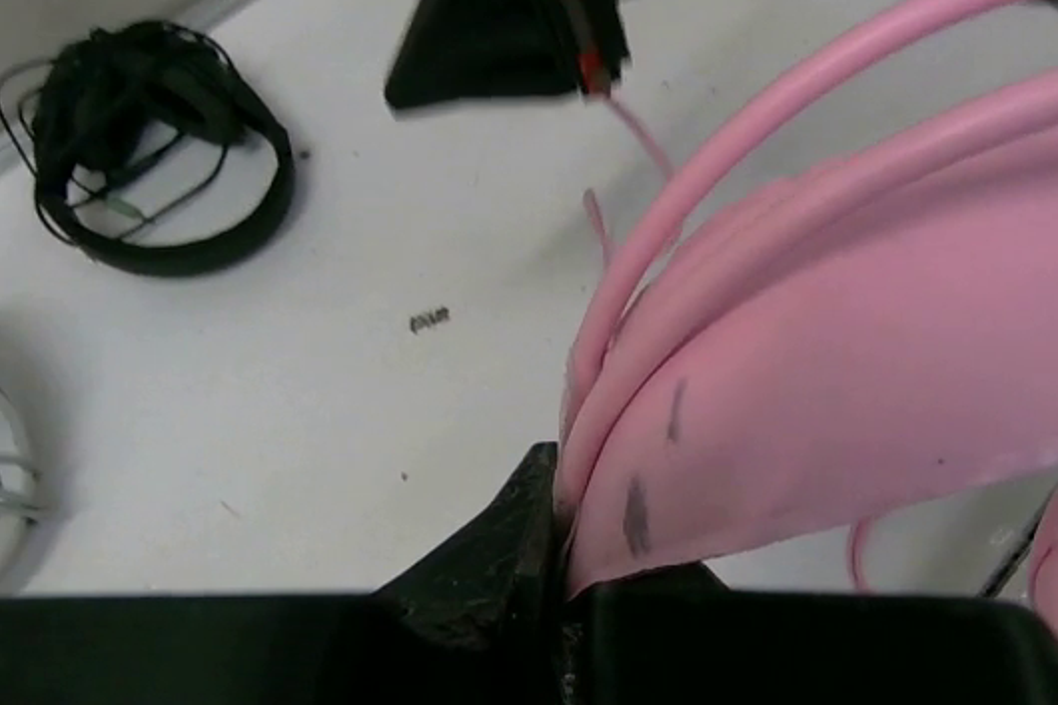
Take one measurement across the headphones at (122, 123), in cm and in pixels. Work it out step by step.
Real size: about 17.8 cm
Endpoints: (64, 49), (232, 262)
Size in pixels = sqrt((232 - 64)^2 + (262 - 49)^2) = 271 px
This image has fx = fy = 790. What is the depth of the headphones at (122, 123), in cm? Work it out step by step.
Depth = focal length * real size / size in pixels = 790 * 17.8 / 271 = 51.9 cm
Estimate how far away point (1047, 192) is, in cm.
7.9
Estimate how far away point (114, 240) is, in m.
0.508
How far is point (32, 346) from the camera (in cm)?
52.2
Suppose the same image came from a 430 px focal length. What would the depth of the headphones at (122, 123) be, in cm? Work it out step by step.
Depth = focal length * real size / size in pixels = 430 * 17.8 / 271 = 28.2 cm
